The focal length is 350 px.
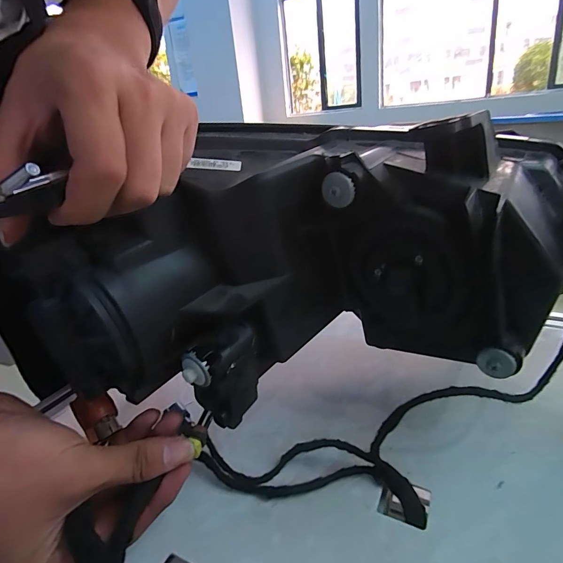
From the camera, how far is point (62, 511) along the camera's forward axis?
0.190m

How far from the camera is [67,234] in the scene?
0.657ft

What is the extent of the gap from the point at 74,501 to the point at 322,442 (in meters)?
0.153

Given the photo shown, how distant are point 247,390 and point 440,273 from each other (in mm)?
150

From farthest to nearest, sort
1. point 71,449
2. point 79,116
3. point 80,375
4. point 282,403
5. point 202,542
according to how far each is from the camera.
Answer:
point 282,403, point 202,542, point 80,375, point 71,449, point 79,116

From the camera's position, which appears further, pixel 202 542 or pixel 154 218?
pixel 202 542

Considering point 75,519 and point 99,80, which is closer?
point 99,80

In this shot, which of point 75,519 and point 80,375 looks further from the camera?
point 80,375

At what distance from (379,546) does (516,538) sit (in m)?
0.086

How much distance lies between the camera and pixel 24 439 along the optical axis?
0.607 ft

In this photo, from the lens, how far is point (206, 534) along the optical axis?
24.7cm

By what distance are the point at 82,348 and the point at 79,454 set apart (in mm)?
54

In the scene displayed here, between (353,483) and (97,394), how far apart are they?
7.21 inches

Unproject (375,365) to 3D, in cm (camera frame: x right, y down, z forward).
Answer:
(10.1, 8.7, 37.3)

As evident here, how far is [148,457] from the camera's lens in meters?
0.210

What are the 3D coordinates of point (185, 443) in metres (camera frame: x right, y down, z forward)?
(-0.054, 0.093, 0.220)

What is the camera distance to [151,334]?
206 millimetres

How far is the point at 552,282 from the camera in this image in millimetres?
203

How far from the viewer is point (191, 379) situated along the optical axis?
215 millimetres

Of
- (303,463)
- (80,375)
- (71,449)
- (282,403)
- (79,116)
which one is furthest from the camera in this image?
(282,403)

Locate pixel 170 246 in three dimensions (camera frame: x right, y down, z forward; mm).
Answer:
(-65, -22, 218)

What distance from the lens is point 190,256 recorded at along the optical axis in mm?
224

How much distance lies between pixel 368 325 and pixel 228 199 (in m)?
0.166
